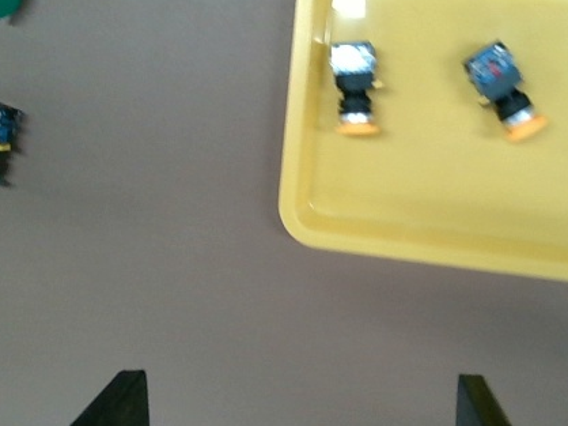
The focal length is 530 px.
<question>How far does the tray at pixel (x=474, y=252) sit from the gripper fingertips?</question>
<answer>roughly 33.7 cm</answer>
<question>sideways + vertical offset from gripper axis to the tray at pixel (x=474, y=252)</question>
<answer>13.4 cm to the right / 2.9 cm down</answer>
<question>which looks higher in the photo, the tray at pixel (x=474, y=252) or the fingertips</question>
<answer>the tray at pixel (x=474, y=252)</answer>
